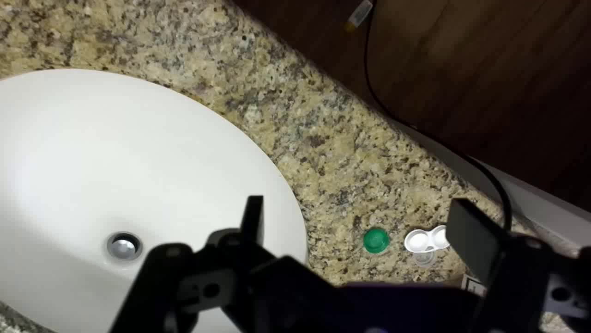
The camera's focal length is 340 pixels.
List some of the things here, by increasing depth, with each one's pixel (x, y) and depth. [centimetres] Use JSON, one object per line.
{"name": "white sink", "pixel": [99, 170], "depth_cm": 36.0}
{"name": "white contact lens case", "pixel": [418, 240], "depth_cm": 47.0}

